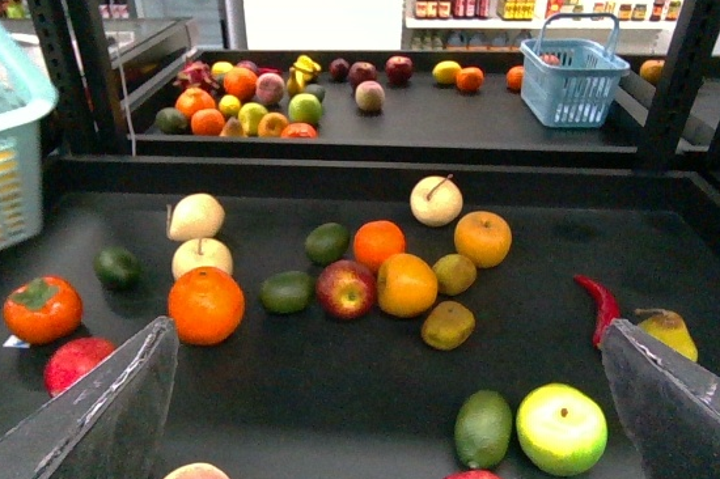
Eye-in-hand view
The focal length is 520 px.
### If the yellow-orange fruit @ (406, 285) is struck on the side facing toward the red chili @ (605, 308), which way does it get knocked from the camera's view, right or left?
left

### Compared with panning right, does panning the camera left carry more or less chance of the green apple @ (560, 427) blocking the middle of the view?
less

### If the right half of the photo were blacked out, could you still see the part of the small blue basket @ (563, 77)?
no

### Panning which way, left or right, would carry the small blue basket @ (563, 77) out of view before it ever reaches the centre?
left

